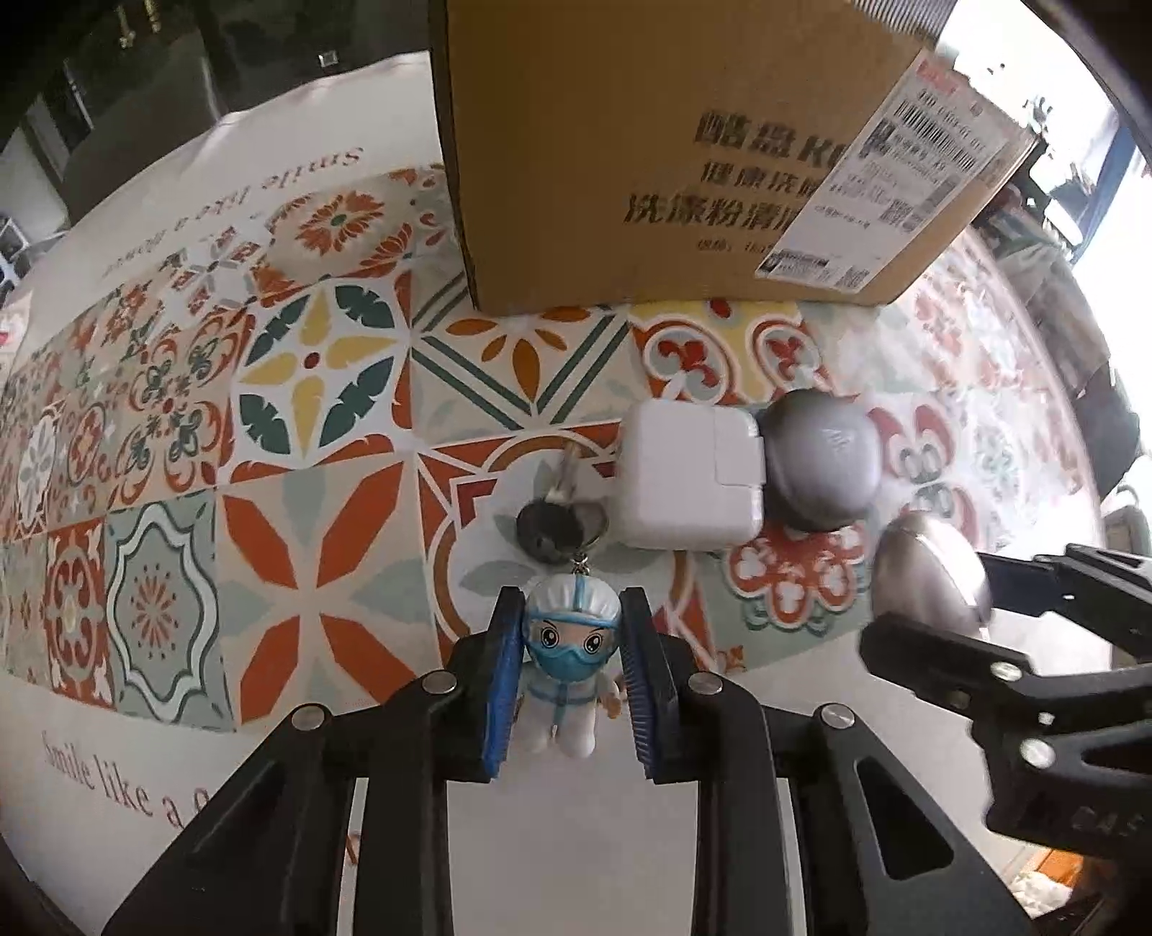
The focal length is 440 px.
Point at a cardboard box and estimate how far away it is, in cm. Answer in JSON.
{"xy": [633, 150], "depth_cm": 9.8}
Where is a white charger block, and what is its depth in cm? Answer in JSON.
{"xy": [690, 463], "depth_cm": 12.7}
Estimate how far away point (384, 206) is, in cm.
19.1
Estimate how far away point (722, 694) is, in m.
0.07
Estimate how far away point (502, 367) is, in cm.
16.4
